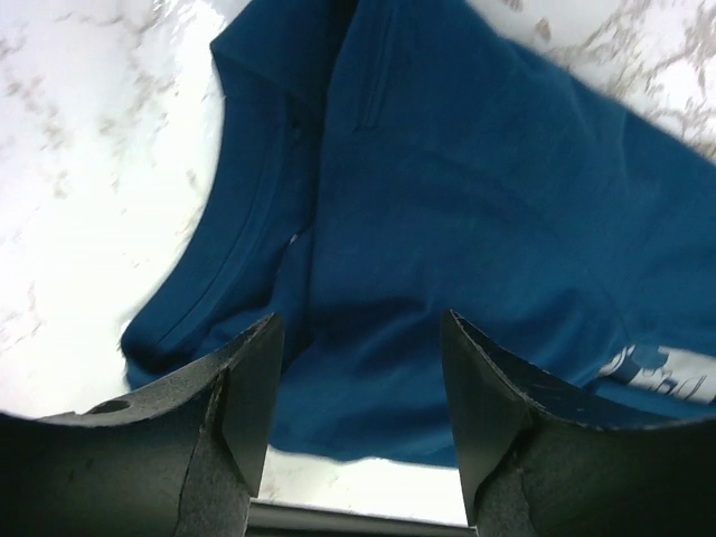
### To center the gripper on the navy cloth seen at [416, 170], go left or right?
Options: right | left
right

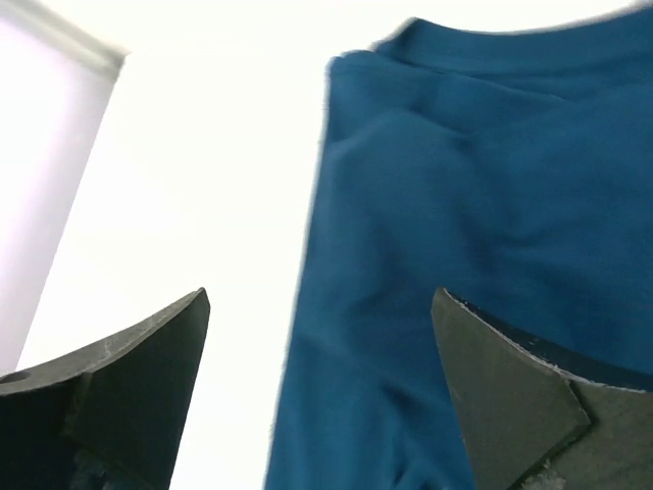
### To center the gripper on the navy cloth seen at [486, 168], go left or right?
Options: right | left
right

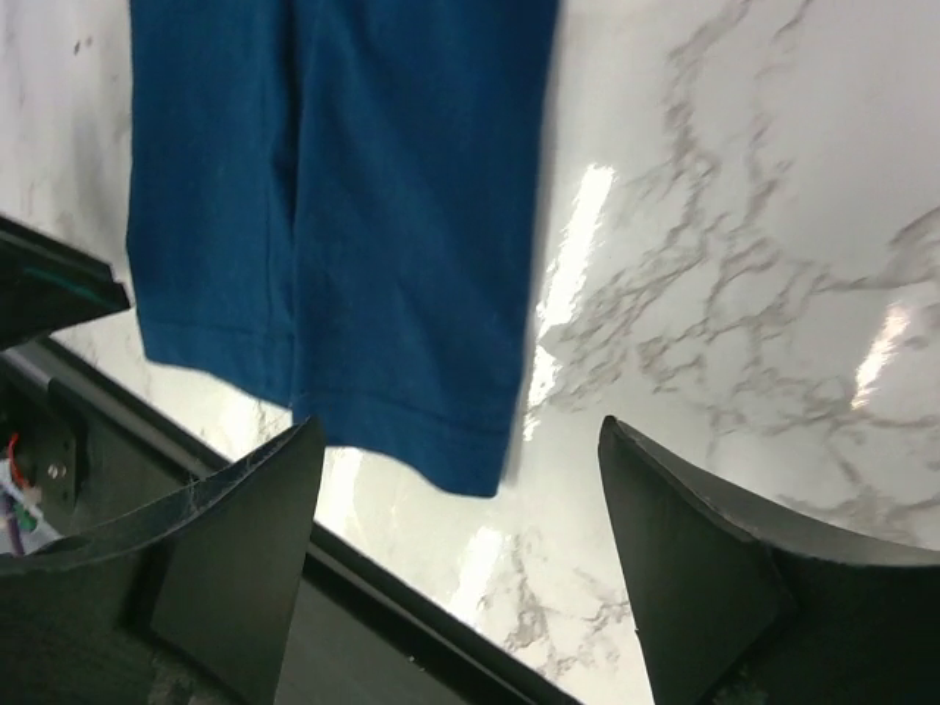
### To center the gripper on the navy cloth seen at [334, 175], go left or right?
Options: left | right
left

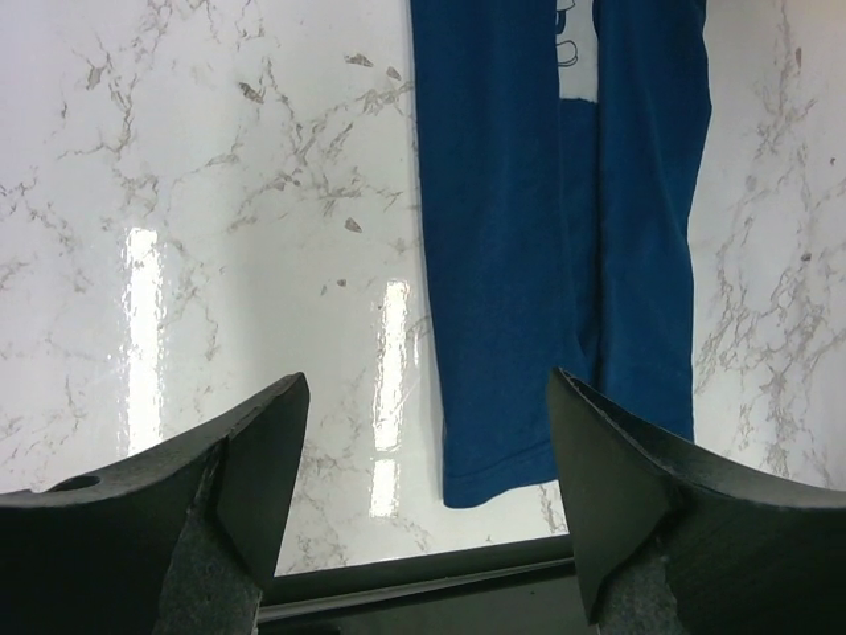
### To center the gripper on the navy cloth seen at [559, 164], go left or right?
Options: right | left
right

